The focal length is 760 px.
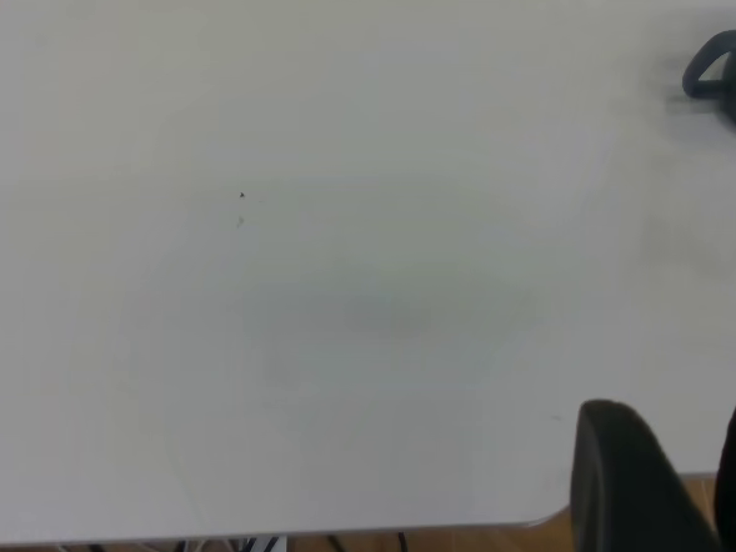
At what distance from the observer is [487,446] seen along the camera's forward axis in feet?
1.533

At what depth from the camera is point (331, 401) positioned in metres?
0.486

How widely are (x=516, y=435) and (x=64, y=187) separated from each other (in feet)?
1.203

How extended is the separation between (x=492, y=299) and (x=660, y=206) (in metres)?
0.138

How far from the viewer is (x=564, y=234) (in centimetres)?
52.7

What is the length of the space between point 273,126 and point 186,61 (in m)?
0.097

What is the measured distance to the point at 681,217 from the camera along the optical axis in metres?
0.527

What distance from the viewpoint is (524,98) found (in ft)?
1.901

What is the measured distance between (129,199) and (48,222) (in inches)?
2.30

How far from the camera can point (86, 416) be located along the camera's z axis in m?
0.492

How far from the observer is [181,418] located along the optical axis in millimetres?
488

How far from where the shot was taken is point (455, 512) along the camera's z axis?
1.479 ft

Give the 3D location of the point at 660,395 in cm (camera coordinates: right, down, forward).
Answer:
(18.2, 7.4, 47.4)

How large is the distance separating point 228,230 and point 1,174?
180mm

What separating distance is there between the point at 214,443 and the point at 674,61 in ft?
1.436

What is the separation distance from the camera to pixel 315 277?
52.5cm

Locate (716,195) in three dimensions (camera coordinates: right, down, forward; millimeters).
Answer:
(243, -56, 533)

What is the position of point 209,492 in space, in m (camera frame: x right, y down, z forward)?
(-0.096, 0.131, 0.466)
